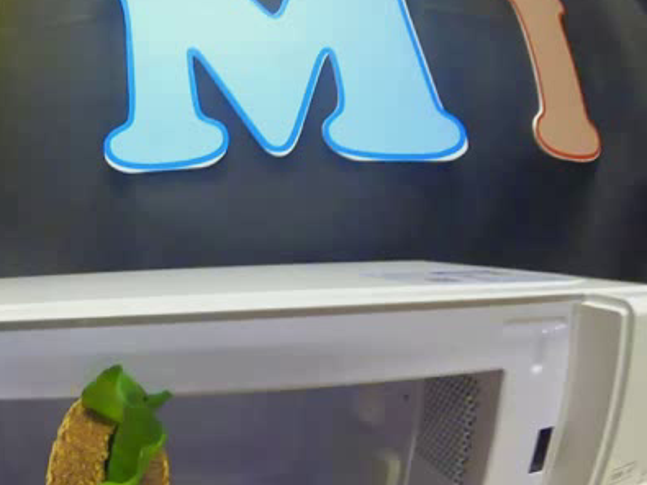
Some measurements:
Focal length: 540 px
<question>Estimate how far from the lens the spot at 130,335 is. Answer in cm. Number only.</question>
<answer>14.9</answer>
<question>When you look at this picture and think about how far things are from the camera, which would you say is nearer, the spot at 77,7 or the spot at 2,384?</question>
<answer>spot at 2,384</answer>
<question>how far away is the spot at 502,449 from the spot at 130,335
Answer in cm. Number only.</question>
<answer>15.4</answer>
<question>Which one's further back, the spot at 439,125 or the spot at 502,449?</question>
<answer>spot at 439,125</answer>
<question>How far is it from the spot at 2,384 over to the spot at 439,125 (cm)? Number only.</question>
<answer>48.3</answer>
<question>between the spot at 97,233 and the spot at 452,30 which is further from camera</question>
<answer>spot at 452,30</answer>
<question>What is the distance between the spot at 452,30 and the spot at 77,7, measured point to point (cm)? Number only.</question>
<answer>39.1</answer>
